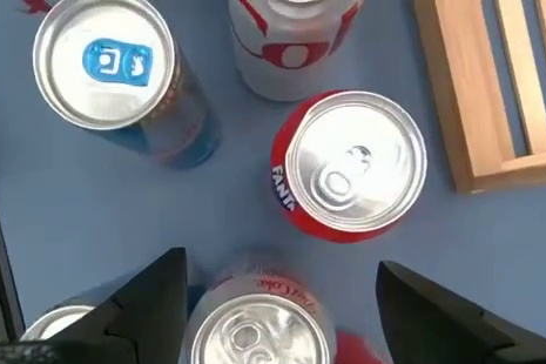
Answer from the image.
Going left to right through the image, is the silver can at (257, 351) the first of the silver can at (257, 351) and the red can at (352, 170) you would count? Yes.
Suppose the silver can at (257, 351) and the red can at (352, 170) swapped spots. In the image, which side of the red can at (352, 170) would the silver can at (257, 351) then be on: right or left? Right.
